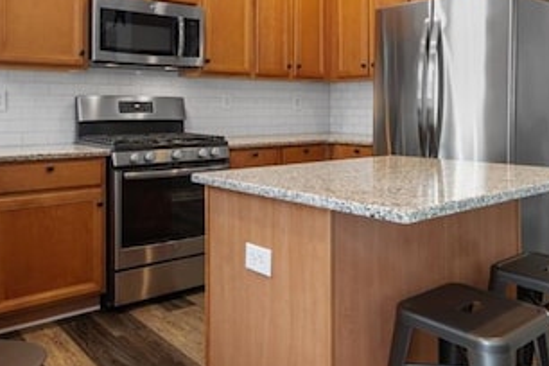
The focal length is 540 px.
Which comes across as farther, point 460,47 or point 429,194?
point 460,47

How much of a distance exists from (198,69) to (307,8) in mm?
1195

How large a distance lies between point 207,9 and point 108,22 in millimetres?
776

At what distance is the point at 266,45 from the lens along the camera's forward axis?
4.10 meters

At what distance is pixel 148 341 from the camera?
280cm

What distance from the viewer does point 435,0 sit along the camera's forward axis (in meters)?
3.02

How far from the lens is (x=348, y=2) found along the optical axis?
428 centimetres

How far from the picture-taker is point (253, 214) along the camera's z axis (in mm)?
1725

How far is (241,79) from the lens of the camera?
4.28 metres

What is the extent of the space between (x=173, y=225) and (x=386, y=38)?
1.75 metres

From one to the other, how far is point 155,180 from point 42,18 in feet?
3.70

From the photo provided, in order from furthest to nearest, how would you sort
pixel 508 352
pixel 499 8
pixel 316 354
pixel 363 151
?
pixel 363 151 → pixel 499 8 → pixel 316 354 → pixel 508 352

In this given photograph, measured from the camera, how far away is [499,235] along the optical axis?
6.76ft

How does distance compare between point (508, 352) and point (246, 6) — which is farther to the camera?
point (246, 6)

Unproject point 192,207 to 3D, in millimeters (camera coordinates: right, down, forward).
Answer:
(-496, 131, 3398)

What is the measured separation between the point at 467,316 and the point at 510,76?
1725 millimetres

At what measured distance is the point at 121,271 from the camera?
315 centimetres

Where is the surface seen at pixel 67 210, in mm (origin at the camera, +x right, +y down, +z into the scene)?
(-1096, 132, 2962)

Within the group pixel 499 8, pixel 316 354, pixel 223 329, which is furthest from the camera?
pixel 499 8

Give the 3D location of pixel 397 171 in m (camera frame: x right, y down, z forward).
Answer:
(0.43, -0.05, 1.92)

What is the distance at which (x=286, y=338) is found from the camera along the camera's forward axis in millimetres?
1661

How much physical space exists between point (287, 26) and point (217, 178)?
2.77m

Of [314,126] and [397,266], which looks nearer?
[397,266]
